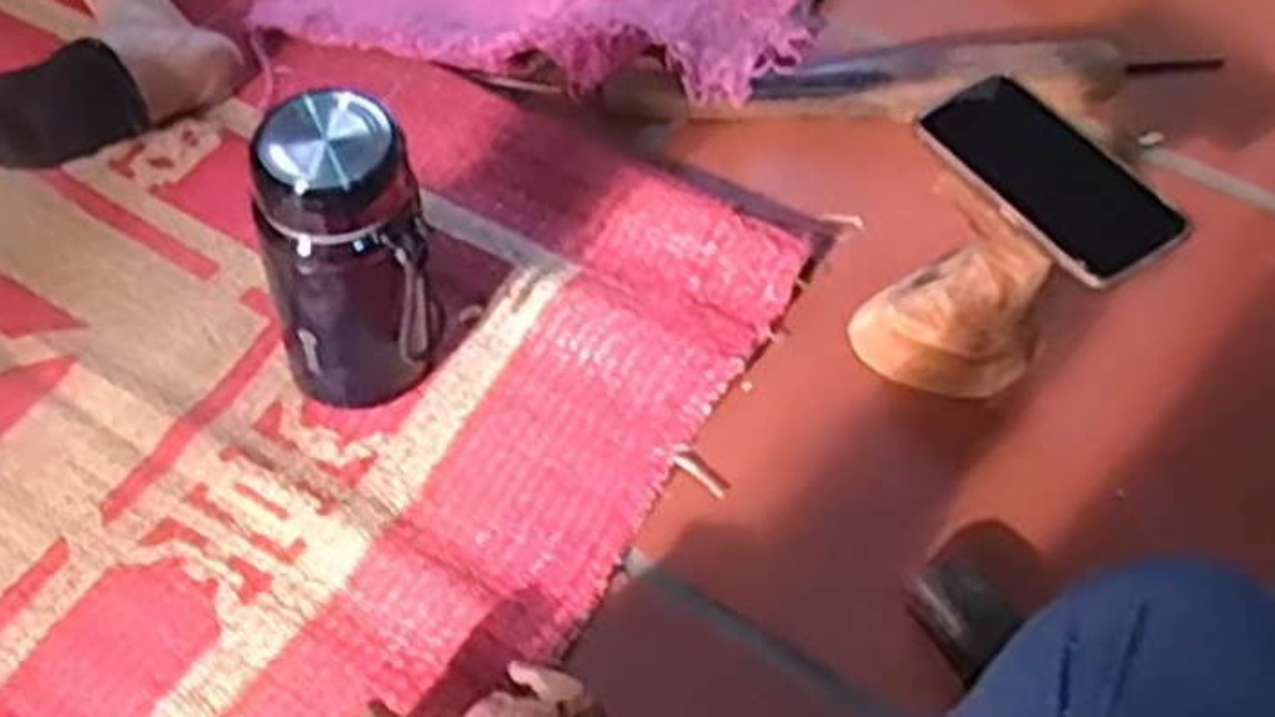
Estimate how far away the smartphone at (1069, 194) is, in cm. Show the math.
Edge pixels: (950, 95), (1147, 262)
Actual span across the view ≈ 14.4 cm
Apparent span = √((1147 − 950)² + (262 − 95)²) = 258 px
Focal length ≈ 1310 px
Depth = focal length × actual span ÷ apparent span = 1310 × 14.4 ÷ 258 = 73.1 cm
